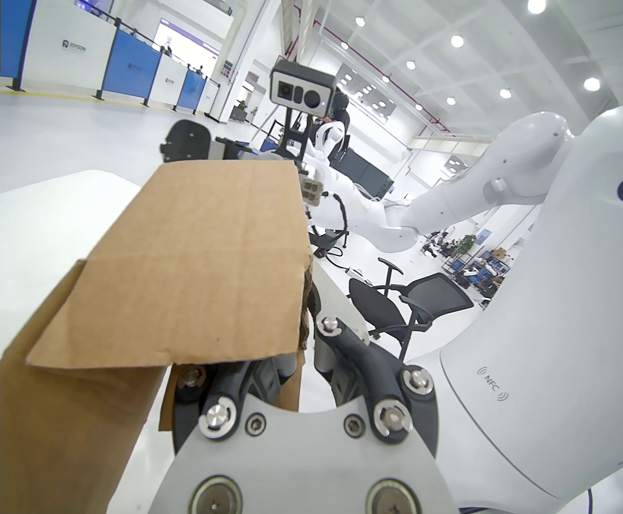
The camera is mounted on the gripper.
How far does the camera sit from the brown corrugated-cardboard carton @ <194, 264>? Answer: 8.2 centimetres
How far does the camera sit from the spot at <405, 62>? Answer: 540.6 centimetres
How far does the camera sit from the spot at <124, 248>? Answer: 8.4 centimetres
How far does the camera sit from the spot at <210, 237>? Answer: 9.0 centimetres
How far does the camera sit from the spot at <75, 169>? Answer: 172.7 centimetres
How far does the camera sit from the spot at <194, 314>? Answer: 7.1 centimetres
